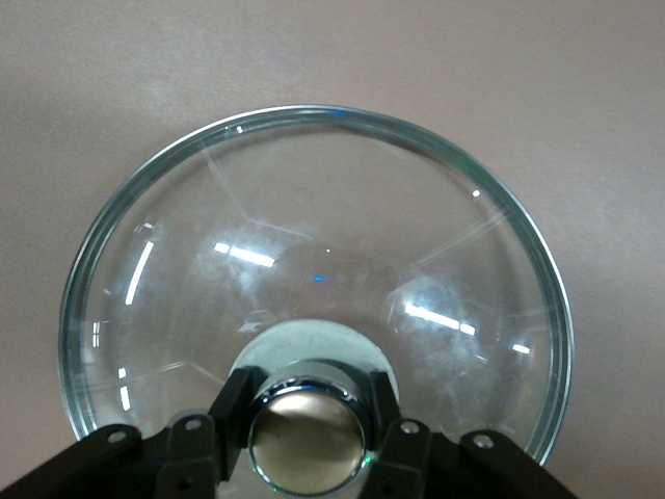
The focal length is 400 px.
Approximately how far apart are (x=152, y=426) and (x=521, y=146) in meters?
0.235

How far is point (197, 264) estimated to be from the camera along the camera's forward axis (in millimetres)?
197

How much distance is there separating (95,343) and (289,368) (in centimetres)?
11.8

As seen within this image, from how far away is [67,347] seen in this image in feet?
0.629

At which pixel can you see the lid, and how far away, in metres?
[312, 259], 0.195 metres

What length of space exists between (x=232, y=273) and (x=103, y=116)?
0.097 metres

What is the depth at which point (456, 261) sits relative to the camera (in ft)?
0.641

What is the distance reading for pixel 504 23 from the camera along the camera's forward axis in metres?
0.183

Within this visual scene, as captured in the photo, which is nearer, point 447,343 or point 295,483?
point 295,483

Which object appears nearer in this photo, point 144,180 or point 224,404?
point 224,404

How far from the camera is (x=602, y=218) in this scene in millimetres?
197

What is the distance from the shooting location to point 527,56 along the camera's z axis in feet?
0.606

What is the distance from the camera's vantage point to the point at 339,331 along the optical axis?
0.526ft

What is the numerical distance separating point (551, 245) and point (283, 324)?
0.138 meters

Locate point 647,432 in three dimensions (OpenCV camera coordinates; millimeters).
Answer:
(168, 96, 216)

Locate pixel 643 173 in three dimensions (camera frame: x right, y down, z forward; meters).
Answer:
(0.149, -0.039, 0.193)

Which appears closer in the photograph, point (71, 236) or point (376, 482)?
point (376, 482)

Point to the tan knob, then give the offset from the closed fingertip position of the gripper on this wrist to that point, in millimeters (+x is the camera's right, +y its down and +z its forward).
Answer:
(308, 442), offset (1, -1, -34)

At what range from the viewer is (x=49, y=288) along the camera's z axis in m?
0.207
